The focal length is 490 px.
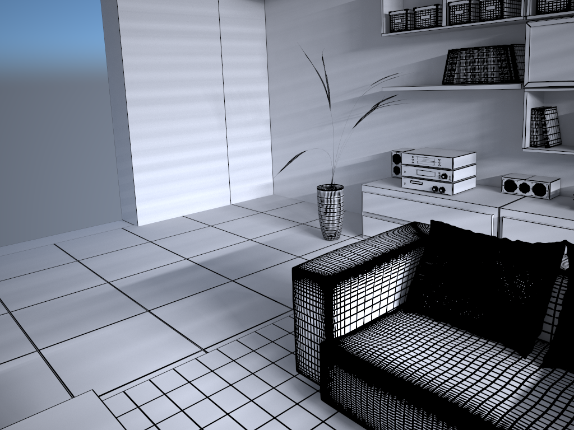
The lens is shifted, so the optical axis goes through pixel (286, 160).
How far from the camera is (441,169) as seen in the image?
3.51 metres

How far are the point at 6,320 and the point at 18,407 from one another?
945 millimetres

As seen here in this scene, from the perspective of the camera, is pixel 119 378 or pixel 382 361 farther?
pixel 119 378

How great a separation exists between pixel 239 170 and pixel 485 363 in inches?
154

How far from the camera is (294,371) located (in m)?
2.24

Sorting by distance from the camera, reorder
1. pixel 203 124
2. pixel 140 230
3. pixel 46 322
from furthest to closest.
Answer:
pixel 203 124, pixel 140 230, pixel 46 322

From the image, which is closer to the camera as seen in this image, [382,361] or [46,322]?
[382,361]

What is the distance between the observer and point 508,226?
3083mm

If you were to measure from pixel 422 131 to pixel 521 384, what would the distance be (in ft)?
8.96

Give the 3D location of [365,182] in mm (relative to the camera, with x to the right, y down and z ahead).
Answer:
(740, 210, 4675)

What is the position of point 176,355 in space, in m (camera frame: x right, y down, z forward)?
(-0.54, 0.96, 2.41)

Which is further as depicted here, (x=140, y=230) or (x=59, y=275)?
(x=140, y=230)

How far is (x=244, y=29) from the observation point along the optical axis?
17.3 feet

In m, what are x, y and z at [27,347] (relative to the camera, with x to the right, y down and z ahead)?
(-1.34, 0.97, 2.55)

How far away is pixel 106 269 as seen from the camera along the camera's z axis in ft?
11.8

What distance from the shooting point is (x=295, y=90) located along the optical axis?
5.23 metres

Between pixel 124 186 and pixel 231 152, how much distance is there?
116 centimetres

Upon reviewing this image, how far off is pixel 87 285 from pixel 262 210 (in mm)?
2061

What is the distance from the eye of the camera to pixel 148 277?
3406mm

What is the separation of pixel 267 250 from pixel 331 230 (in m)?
0.54

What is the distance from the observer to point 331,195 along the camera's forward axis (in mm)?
3892

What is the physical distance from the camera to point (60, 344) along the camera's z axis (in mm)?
2571

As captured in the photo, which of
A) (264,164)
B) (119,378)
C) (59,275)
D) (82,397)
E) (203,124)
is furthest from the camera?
(264,164)
